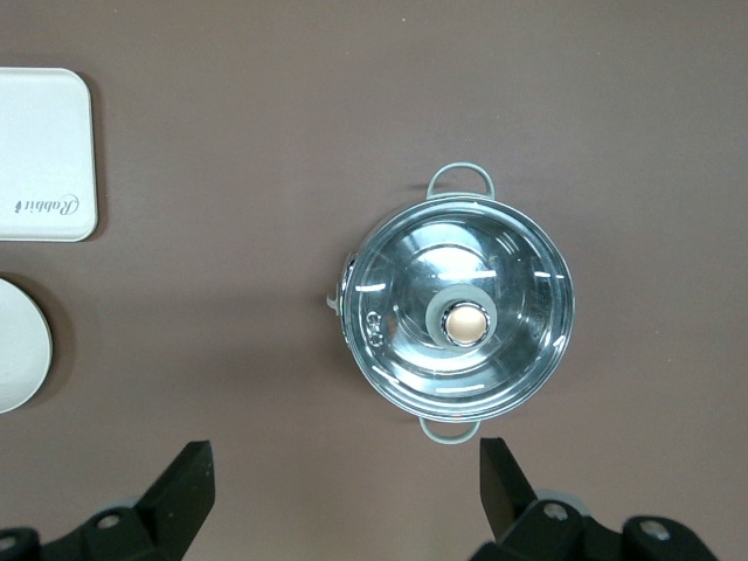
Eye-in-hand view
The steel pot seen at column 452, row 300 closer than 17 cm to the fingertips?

Nope

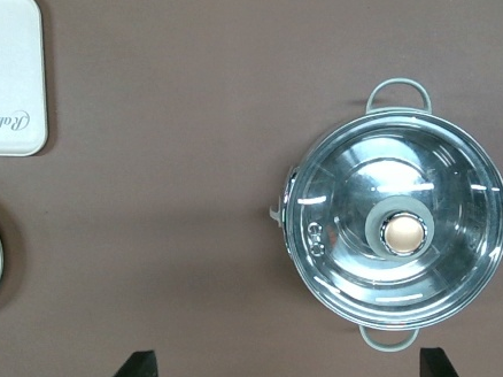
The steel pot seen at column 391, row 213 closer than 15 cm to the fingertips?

Nope

